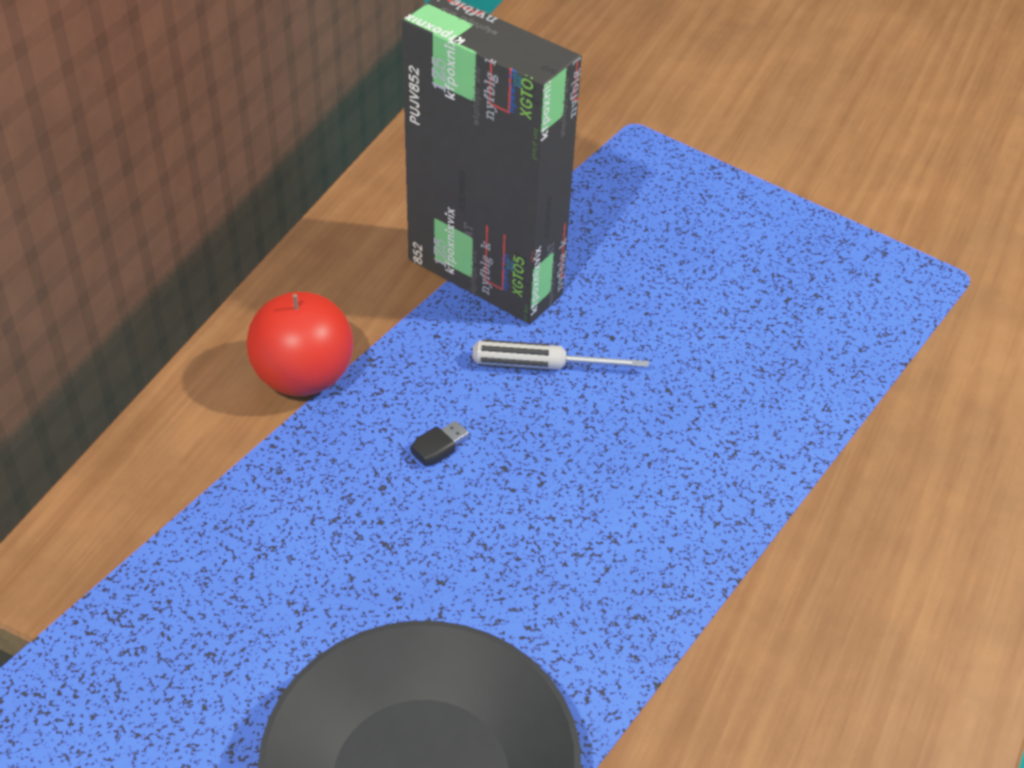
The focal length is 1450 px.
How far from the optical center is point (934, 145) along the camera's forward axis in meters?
1.032

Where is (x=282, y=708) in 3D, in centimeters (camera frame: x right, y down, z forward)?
(-10.8, 15.2, 68.0)

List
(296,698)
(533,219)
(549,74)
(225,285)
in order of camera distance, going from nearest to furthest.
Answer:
(296,698)
(549,74)
(533,219)
(225,285)

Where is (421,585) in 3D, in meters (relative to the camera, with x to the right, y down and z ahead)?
(-0.047, 0.105, 0.759)

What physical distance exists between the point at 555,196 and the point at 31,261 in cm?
52.1

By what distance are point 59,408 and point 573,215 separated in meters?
0.548

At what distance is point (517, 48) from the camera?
0.784 m

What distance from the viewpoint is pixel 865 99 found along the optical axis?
106.8 centimetres

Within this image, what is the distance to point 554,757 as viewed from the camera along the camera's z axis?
0.674 metres

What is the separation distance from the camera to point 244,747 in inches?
27.24

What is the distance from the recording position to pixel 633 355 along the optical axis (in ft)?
2.883

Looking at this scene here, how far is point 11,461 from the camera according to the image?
48.46 inches

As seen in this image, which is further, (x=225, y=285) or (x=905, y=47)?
(x=225, y=285)

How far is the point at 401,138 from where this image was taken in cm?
101.8

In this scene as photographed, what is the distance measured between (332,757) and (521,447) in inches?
8.60

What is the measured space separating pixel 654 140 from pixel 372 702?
0.487 metres
